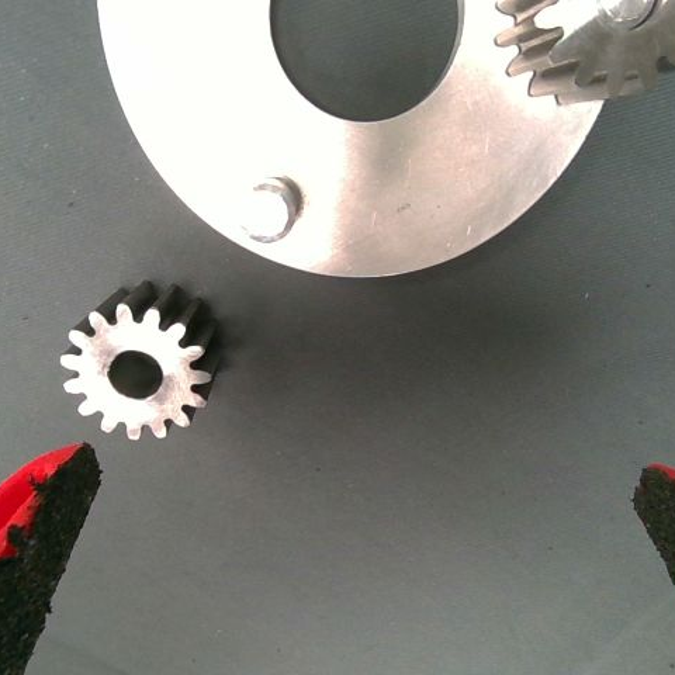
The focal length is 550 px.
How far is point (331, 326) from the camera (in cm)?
16.9
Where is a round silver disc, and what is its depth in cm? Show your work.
Location: (401, 193)
Opposite edges: (138, 138), (584, 138)
Apparent size = 584 - 138 = 446 px
Physical size ~ 11.8 cm
Depth = focal length * physical size / apparent size = 550 * 11.8 / 446 = 14.6 cm
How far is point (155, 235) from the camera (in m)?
0.157
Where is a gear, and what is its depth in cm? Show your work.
Location: (138, 378)
Opposite edges: (126, 427), (151, 285)
Apparent size = sqrt((151 - 126)**2 + (427 - 285)**2) = 144 px
Physical size ~ 4.1 cm
Depth = focal length * physical size / apparent size = 550 * 4.1 / 144 = 15.7 cm
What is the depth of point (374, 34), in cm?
14.1
